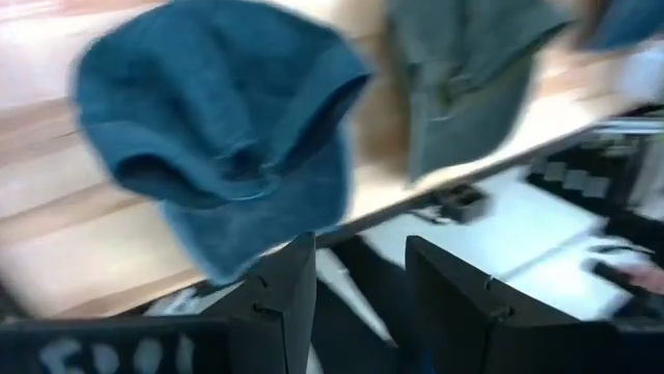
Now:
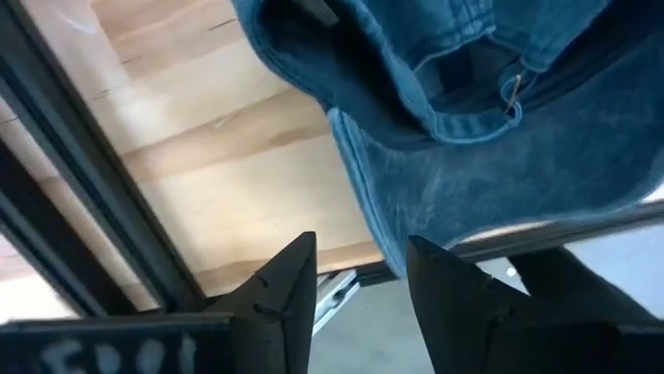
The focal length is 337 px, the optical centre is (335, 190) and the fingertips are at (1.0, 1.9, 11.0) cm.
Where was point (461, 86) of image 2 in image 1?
[241, 166]
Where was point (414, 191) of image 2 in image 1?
[220, 231]
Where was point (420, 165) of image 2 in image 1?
[222, 214]
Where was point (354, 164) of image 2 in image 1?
[175, 225]
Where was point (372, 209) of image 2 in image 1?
[190, 247]
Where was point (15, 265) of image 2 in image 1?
out of view
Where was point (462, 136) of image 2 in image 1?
[246, 195]
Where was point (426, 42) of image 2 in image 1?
[214, 151]
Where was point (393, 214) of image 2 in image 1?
[207, 248]
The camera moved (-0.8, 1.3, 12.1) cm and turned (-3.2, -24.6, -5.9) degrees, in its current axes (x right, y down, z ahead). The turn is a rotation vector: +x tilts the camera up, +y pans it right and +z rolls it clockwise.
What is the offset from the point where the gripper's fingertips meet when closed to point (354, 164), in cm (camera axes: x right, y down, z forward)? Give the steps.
In image 1: (175, 225)
Lens distortion: small
Corrected for the turn = (175, 225) rotated by (3.2, 24.6, 5.9) degrees = (329, 195)
Shift in y = 195 - 164 = 31 px
Pixels from centre = 195 - 190 = 5 px
Depth = (focal length * move down - pixels from centre * move ahead) / shift = (337 * 1.3 - 5 * 12.1) / 31 = (438.1 - 60.5) / 31 = 377.6 / 31 = 12.2 cm
Right of the camera = (x - centre x) * depth / focal length = (354 - 335) * 12.2 / 337 = 0.7 cm
Down from the camera = (y - centre y) * depth / focal length = (164 - 190) * 12.2 / 337 = -0.9 cm
From the fingertips = (right, down, depth) - fingertips = (0.7, -0.9, 12.2) - (1.0, 1.9, 11.0) = (-0.3, -2.8, 1.2) cm
Would closing now pinch that exact spot? no
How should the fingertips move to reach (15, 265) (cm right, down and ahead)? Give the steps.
In image 1: out of view, so can't triangulate
Depth ~ 21.5 cm
Right of the camera ~ -20.7 cm
Down from the camera ~ 4.9 cm
From the fingertips = (right, down, depth) - fingertips = (-20.7, 4.9, 21.5) - (1.0, 1.9, 11.0) = (-21.7, 3.0, 10.5) cm
Would closing now pinch that exact spot? no
